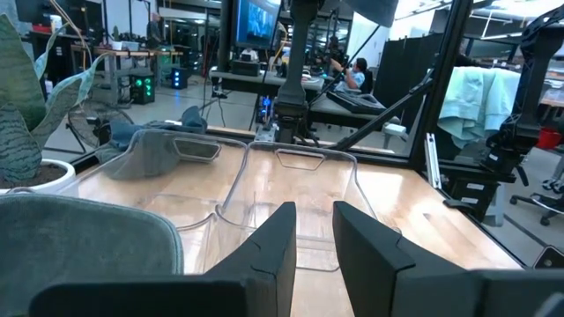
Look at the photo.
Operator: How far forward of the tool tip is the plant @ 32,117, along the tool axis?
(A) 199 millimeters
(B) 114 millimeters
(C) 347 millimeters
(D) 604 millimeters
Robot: A
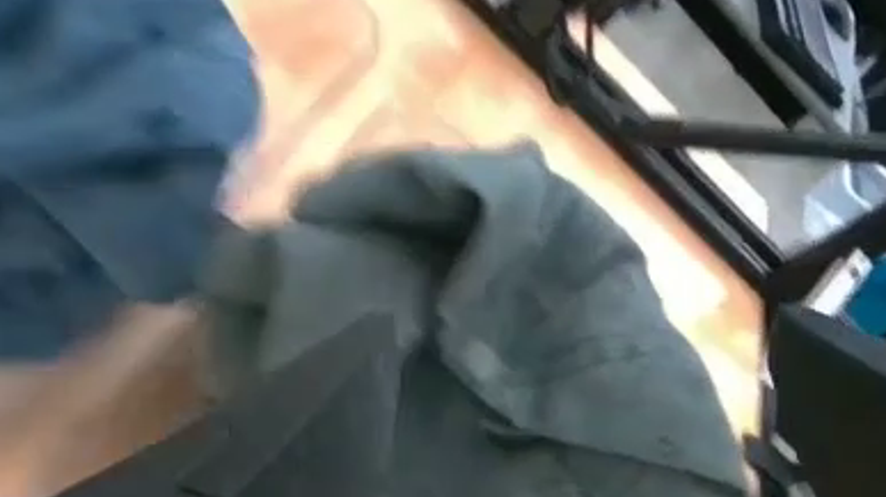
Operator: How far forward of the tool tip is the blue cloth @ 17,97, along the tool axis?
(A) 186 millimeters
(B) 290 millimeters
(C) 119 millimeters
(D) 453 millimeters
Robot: C
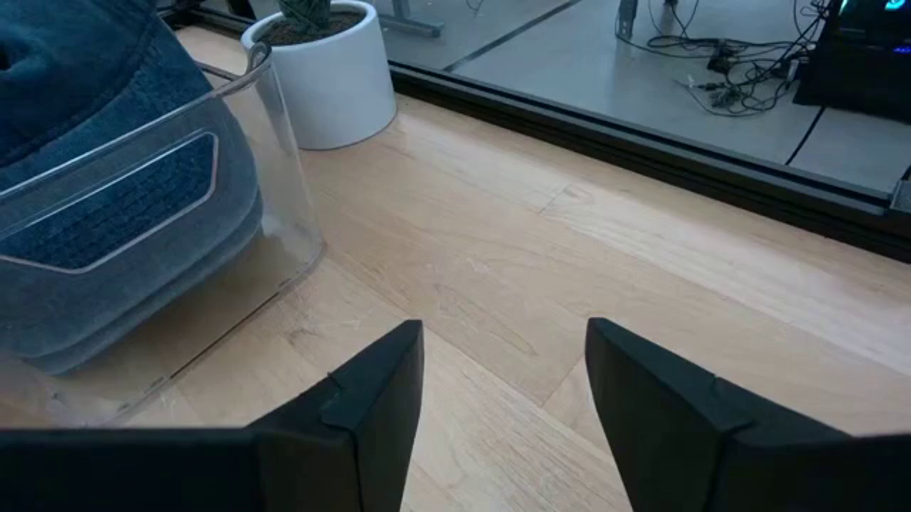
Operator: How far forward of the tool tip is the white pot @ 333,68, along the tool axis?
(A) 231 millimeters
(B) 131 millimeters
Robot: A
